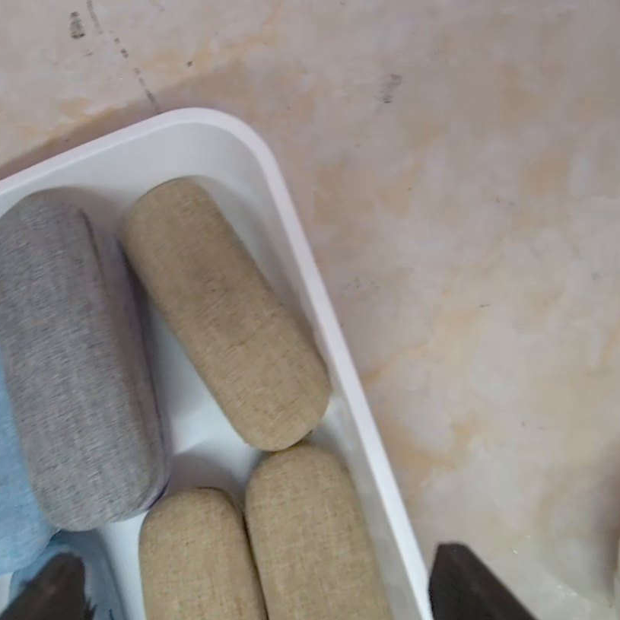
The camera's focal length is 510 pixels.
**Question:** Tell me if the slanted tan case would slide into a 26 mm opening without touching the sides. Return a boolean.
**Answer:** false

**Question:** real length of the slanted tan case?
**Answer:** The real-world length of the slanted tan case comes to approximately 164 mm.

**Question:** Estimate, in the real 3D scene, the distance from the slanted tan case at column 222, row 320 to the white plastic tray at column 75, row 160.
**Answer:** A string stretched from the slanted tan case to the white plastic tray would measure 115 mm.

